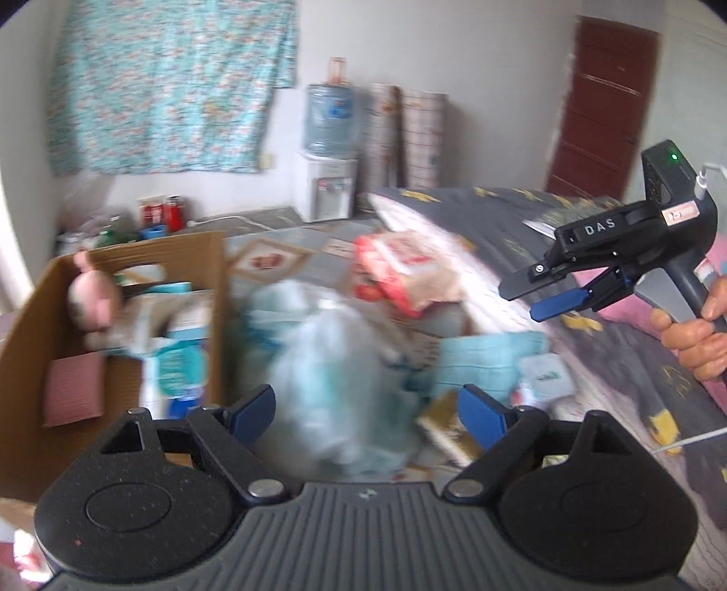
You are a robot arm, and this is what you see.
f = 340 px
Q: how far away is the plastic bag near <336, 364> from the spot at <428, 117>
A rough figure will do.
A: Just about 1.9 metres.
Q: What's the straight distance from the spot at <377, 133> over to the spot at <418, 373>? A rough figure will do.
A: 1.7 metres
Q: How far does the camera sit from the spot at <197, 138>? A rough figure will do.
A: Depth: 1.5 metres.
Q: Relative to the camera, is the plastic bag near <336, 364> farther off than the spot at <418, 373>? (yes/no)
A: no
